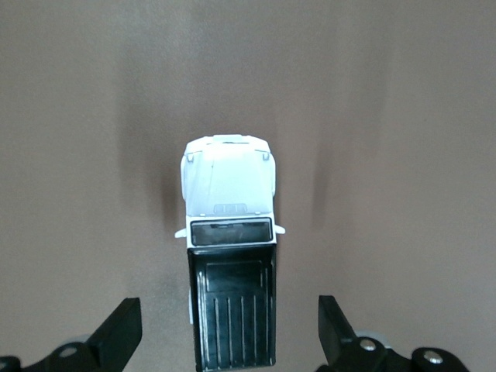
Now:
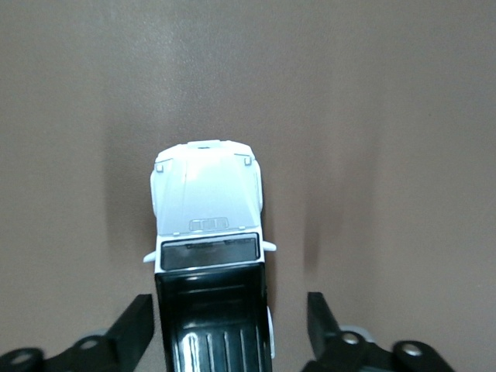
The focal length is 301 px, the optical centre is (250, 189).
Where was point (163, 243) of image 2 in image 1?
[191, 222]
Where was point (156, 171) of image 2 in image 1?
[186, 160]
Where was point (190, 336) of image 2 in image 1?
[213, 298]
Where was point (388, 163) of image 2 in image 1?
[383, 160]
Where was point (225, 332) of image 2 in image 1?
[242, 296]
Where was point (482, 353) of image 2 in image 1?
[440, 317]
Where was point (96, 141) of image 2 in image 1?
[128, 127]
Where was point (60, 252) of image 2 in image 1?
[94, 222]
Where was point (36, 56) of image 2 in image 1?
[76, 45]
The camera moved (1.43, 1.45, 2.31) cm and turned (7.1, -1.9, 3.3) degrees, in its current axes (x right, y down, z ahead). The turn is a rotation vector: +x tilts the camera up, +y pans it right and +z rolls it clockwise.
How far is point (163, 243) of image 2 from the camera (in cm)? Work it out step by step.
Same point in image 1: (191, 222)
Lens distortion: small
Without the rotation = (191, 222) rotated by (-7.1, 1.9, -3.3) degrees = (203, 263)
Disparity in x = 203 - 163 = 40 px
Pixels from centre = 203 - 250 = -47 px
Depth = (focal length * move right - pixels from centre * move ahead) / disparity = (301 * 1.43 - (-47) * 2.31) / 40 = (430.43 - (-108.57)) / 40 = 539 / 40 = 13.5 cm
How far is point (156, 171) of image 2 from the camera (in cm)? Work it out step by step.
Same point in image 1: (186, 160)
Lens distortion: small
Without the rotation = (186, 160) rotated by (-7.1, 1.9, -3.3) degrees = (196, 201)
Disparity in x = 196 - 156 = 40 px
Pixels from centre = 196 - 250 = -54 px
Depth = (focal length * move right - pixels from centre * move ahead) / disparity = (301 * 1.43 - (-54) * 2.31) / 40 = (430.43 - (-124.74)) / 40 = 555.17 / 40 = 13.9 cm
